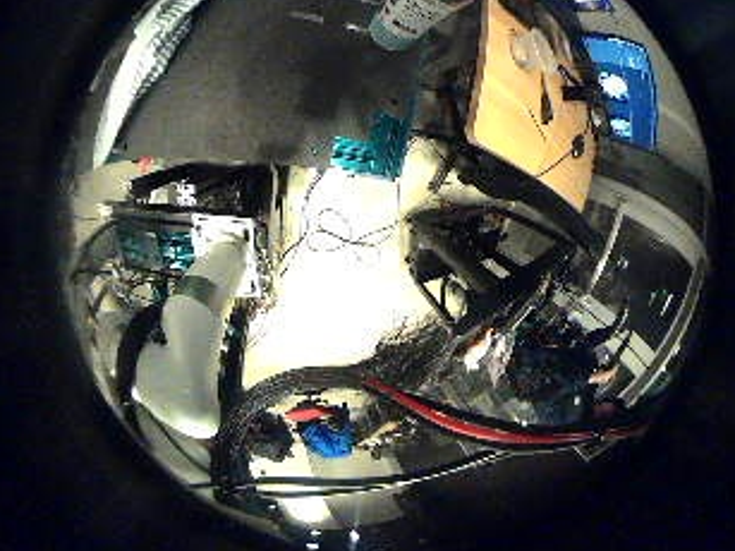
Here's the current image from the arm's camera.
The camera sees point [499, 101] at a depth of 184 mm.
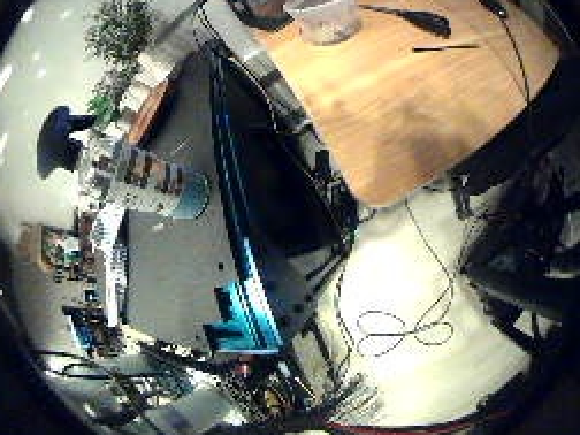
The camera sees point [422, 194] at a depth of 758 mm.
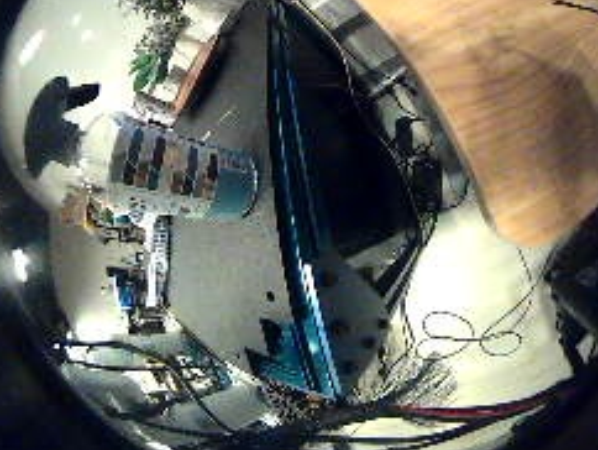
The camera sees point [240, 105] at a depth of 213 mm.
